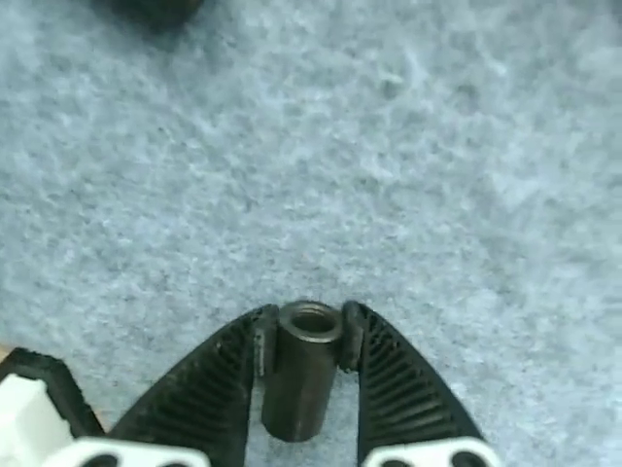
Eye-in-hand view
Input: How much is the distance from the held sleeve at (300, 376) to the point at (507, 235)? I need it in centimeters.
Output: Approximately 6.3 cm.
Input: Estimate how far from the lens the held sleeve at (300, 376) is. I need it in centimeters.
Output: That's 11.2 cm.
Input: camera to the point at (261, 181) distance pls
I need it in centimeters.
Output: Depth: 10.5 cm.
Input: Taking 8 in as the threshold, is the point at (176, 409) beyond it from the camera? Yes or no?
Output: no
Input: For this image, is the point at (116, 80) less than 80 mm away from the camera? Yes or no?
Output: no
